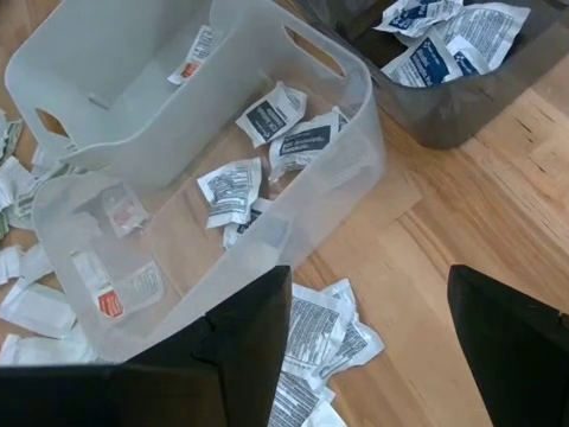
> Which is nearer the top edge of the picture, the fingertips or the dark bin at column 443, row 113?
The dark bin at column 443, row 113.
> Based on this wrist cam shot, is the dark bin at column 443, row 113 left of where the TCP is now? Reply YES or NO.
NO.
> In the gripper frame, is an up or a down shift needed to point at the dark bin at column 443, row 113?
Up.
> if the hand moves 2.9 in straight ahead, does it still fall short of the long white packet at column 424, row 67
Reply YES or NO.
YES.
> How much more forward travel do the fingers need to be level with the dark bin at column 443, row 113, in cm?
11.1 cm.
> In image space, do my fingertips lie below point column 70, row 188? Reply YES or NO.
YES.
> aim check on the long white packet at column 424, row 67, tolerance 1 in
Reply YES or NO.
NO.
